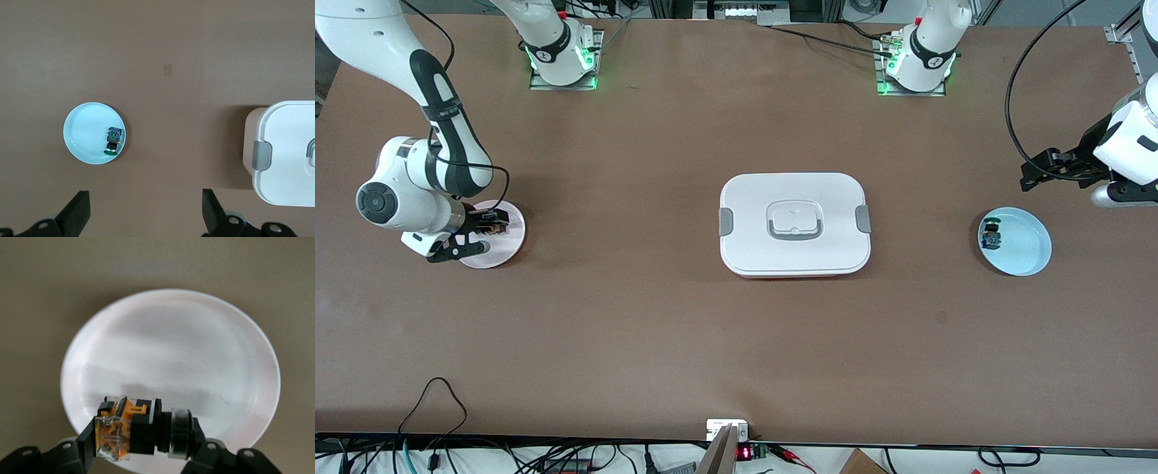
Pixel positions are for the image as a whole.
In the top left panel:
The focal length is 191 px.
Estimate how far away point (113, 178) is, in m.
0.59
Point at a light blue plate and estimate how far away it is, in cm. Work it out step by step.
Pixel: (88, 131)
Edge pixels: (63, 133), (125, 133)
Size in the image = 125 - 63 = 62 px
Physical size ≈ 18.6 cm
Distance = focal length * physical size / size in the image = 191 * 18.6 / 62 = 57.3 cm
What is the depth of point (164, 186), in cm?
58.8
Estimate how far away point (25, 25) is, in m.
0.54
